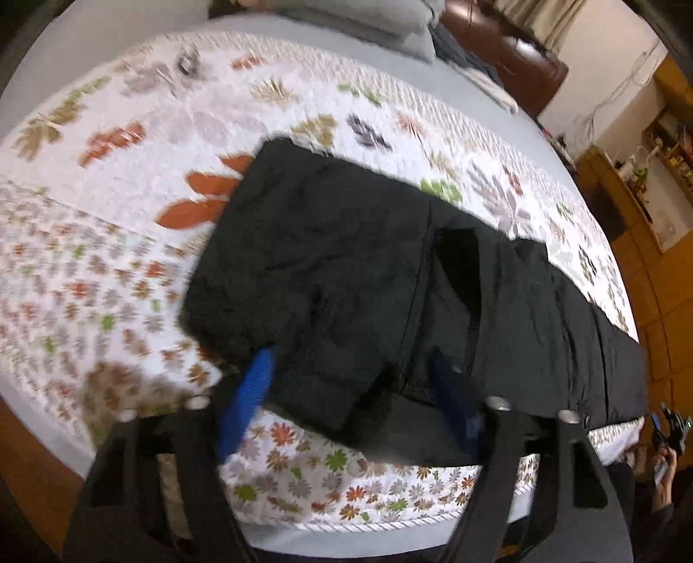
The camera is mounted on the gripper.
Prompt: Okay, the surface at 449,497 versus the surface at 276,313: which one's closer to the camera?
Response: the surface at 276,313

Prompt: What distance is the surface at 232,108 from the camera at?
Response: 0.237 m from the camera.

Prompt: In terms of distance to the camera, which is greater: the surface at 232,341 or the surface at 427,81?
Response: Farther: the surface at 427,81

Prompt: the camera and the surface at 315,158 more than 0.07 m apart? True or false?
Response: True.

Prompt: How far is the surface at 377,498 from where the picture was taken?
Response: 0.126 m from the camera.

